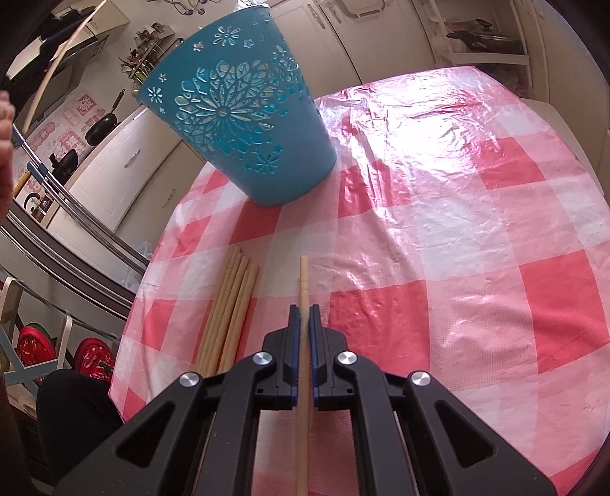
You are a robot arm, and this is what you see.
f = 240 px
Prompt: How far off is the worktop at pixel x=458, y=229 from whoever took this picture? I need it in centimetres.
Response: Somewhere near 11.8 cm.

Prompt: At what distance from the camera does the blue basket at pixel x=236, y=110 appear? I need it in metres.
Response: 0.135 m or so.

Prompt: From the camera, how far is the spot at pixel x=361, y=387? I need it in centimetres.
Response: Somewhere near 6.2 cm.

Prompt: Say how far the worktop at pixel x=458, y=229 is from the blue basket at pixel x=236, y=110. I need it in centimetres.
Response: I get 16.3 cm.

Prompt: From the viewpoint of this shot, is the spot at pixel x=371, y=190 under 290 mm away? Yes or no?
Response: yes

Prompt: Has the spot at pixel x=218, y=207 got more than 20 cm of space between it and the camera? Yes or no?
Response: yes

